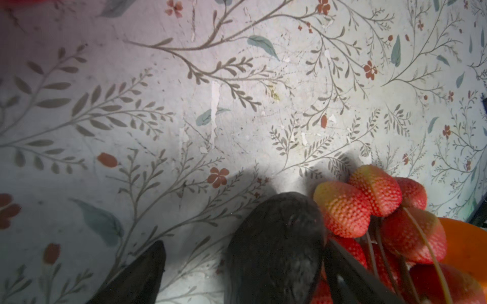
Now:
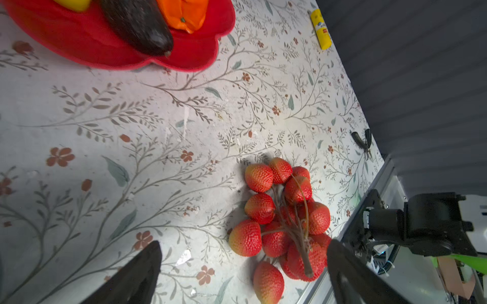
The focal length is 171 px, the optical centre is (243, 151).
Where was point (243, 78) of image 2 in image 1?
[319, 9]
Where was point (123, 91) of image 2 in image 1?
[92, 63]
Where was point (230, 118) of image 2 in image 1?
[292, 95]
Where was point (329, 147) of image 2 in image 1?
[446, 127]
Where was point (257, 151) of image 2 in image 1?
[332, 151]
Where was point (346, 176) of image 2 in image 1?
[462, 174]
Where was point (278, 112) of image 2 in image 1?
[373, 74]
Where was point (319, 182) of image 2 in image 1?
hidden
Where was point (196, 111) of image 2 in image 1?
[232, 89]
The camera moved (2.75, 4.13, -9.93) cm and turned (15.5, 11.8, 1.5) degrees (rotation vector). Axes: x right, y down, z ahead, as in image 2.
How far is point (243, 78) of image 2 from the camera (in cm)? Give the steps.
Same point in image 1: (319, 9)
Lens distortion: small, but non-square pixels can throw off triangulation
Depth by eye ≈ 27.9 cm
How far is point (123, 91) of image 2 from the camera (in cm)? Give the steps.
Same point in image 1: (92, 63)
Lens distortion: small, but non-square pixels can throw off triangulation
Depth by eye ≈ 17.9 cm
